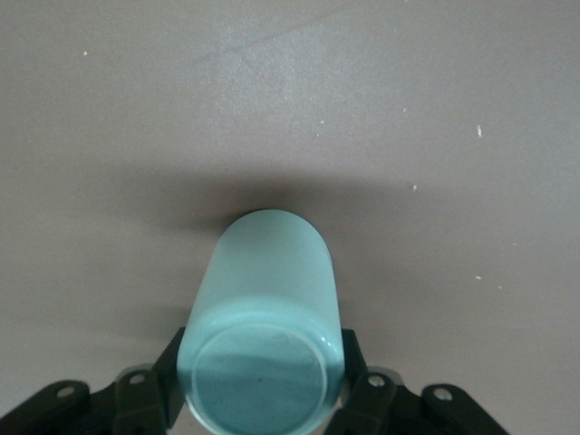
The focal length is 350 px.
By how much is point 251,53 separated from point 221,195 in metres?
0.072

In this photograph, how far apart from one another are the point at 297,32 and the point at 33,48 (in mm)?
127

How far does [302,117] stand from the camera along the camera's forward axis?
17.5 centimetres

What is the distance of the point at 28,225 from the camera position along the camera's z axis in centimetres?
18.5

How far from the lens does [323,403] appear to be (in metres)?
0.114

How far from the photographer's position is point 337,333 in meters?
0.120

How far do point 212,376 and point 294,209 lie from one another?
0.316 feet

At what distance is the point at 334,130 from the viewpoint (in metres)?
0.177

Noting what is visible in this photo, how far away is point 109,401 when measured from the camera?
0.109 metres

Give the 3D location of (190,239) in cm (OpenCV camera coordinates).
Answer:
(-5.4, 1.1, 18.8)

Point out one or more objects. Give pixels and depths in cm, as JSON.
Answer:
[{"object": "cup", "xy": [264, 300], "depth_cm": 11.1}]

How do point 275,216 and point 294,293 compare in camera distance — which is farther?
point 275,216

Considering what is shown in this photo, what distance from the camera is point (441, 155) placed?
180mm

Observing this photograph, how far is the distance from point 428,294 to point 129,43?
0.203m

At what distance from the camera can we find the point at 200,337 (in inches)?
4.29

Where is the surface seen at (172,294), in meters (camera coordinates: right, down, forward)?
(-0.066, 0.042, 0.194)

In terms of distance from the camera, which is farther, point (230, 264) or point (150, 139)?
point (150, 139)
